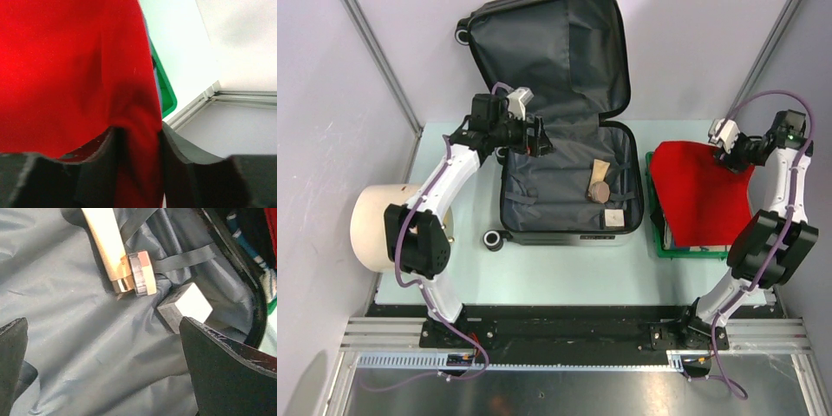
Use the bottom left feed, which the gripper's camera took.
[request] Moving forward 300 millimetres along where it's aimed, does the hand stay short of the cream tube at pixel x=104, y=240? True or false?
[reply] false
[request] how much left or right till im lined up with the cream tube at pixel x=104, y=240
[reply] I'd say 3 millimetres to the left.
